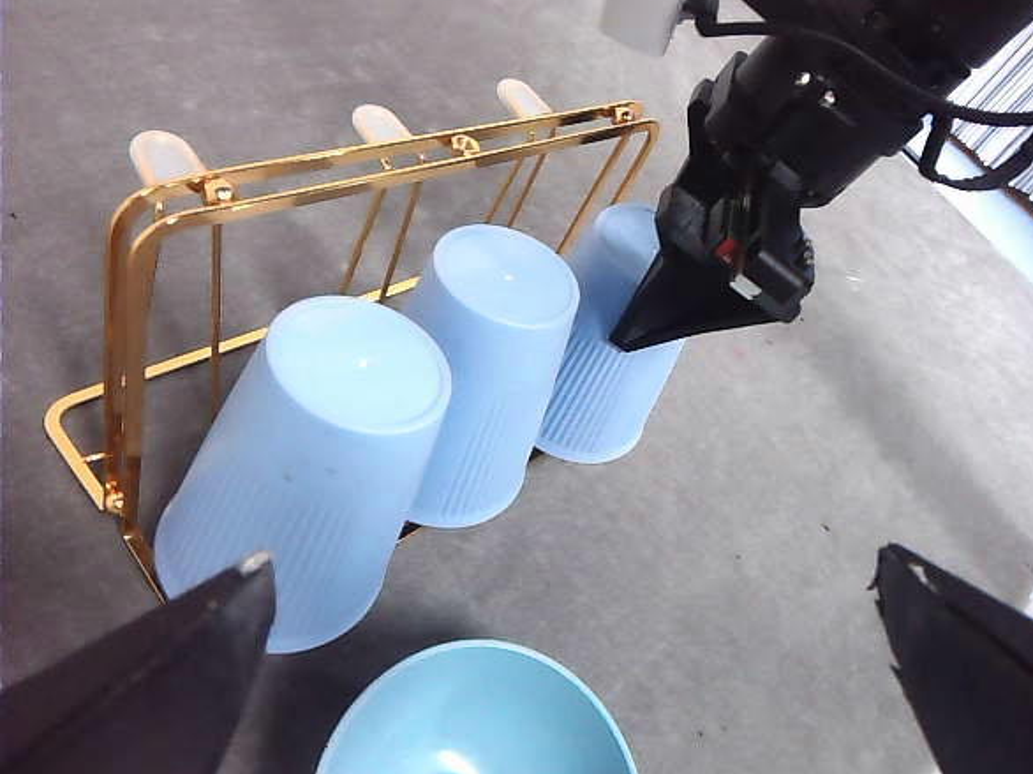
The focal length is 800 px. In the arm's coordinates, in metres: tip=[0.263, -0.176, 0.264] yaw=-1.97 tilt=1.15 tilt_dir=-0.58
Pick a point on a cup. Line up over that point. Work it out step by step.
Cup: pixel (307, 468)
Spot straight below the gripper: below the picture
Error right in the picture ≈ -0.045 m
Error up in the picture ≈ 0.071 m
Picture right, in the arm's axes = (cos(yaw), sin(yaw)) = (cos(-1.97), sin(-1.97)) = (-0.389, -0.921)
Picture up, in the arm's axes = (-sin(yaw), cos(yaw)) = (0.921, -0.389)
Move = error right × picture right + error up × picture up = -0.045 × (-0.389, -0.921) + 0.071 × (0.921, -0.389) = (0.083, 0.014) m
New position = tip + move = (0.263, -0.176) + (0.083, 0.014) = (0.346, -0.162) m
Length of the move = √(0.083² + 0.014²) = 0.084 m
Lined up before the move (within 0.02 m)? 0.084 ≥ 0.02, so no
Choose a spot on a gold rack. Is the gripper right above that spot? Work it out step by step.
Gold rack: pixel (208, 200)
Spot straight below the gripper: below the picture
Error right in the picture ≈ -0.088 m
Error up in the picture ≈ 0.120 m
Picture right, in the arm's axes = (cos(yaw), sin(yaw)) = (cos(-1.97), sin(-1.97)) = (-0.389, -0.921)
Picture up, in the arm's axes = (-sin(yaw), cos(yaw)) = (0.921, -0.389)
Move = error right × picture right + error up × picture up = -0.088 × (-0.389, -0.921) + 0.120 × (0.921, -0.389) = (0.145, 0.034) m
New position = tip + move = (0.263, -0.176) + (0.145, 0.034) = (0.408, -0.142) m
Length of the move = √(0.145² + 0.034²) = 0.149 m
Lined up (within 0.02 m)? 0.149 ≥ 0.02, so no
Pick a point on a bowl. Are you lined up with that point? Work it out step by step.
Bowl: pixel (476, 720)
Spot straight below the gripper: below the picture
Error right in the picture ≈ 0.040 m
Error up in the picture ≈ 0.057 m
Picture right, in the arm's axes = (cos(yaw), sin(yaw)) = (cos(-1.97), sin(-1.97)) = (-0.389, -0.921)
Picture up, in the arm's axes = (-sin(yaw), cos(yaw)) = (0.921, -0.389)
Move = error right × picture right + error up × picture up = 0.040 × (-0.389, -0.921) + 0.057 × (0.921, -0.389) = (0.037, -0.059) m
New position = tip + move = (0.263, -0.176) + (0.037, -0.059) = (0.300, -0.235) m
Length of the move = √(0.037² + (-0.059)²) = 0.070 m
Lined up (within 0.02 m)? 0.070 ≥ 0.02, so no
